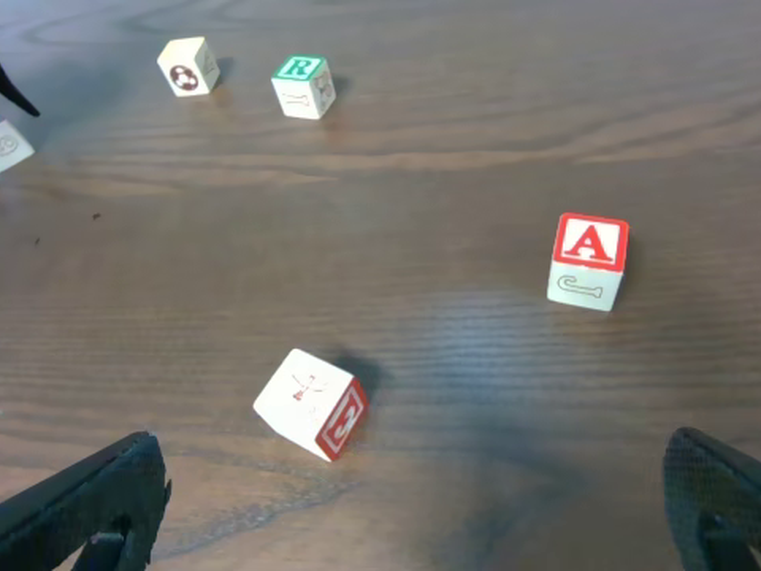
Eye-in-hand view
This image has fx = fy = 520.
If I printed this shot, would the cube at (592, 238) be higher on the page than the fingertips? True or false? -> True.
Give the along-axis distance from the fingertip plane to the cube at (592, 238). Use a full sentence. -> The cube at (592, 238) lies ahead of the gripper tips, along the gripper axis, by 0.141 m.
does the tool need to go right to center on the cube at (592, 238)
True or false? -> true
